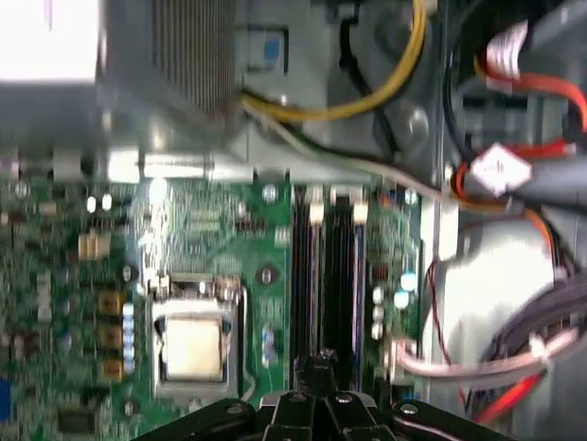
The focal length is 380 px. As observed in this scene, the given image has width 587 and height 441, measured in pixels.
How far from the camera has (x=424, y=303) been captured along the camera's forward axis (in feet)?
0.680

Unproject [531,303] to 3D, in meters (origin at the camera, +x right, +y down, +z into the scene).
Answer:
(0.097, 0.034, 0.152)

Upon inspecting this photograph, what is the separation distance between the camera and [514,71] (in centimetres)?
13.5

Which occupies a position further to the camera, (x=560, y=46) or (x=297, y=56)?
(x=297, y=56)

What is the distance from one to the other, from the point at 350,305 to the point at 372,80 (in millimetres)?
121

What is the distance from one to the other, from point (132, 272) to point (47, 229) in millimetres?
51

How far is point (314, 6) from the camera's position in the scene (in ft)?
0.665

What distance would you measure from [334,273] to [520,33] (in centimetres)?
12.6

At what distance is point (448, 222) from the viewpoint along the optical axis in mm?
202

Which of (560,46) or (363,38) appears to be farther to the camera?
(363,38)

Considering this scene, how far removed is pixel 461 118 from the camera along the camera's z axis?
19.9 centimetres

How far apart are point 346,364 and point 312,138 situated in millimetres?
116

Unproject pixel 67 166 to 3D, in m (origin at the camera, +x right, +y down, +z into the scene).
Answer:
(-0.125, -0.030, 0.205)

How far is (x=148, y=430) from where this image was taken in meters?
0.204

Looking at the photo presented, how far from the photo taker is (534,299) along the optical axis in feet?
0.498

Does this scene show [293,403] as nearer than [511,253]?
Yes

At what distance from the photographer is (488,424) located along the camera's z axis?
0.149m

